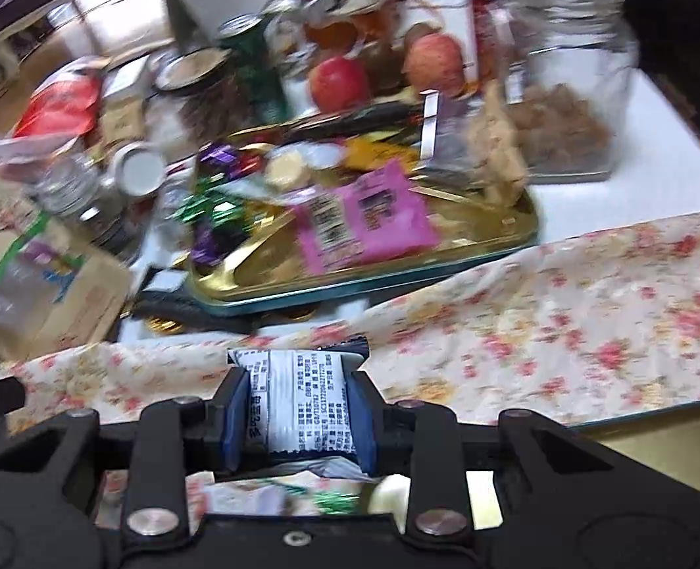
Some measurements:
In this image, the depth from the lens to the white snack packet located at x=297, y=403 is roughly 0.129 meters.
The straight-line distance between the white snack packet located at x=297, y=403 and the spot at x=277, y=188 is 0.297 meters.
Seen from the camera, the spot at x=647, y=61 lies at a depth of 0.864 meters.
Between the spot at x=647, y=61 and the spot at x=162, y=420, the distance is 1.168 meters.
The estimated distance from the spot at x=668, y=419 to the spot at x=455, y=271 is 0.204 meters.
